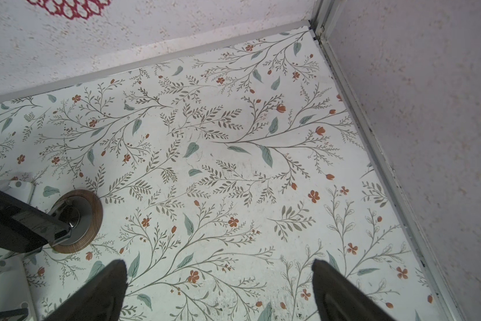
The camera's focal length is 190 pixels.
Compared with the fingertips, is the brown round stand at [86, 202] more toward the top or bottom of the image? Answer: top
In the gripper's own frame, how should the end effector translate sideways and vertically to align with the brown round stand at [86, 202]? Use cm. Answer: 21.5 left, then 11.1 down
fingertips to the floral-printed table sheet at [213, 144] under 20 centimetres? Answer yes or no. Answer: no
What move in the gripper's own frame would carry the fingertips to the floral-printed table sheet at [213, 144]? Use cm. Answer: 0.8 left, then 4.0 down, then 25.0 forward
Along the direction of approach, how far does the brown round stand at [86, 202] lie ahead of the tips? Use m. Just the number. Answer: 0.193
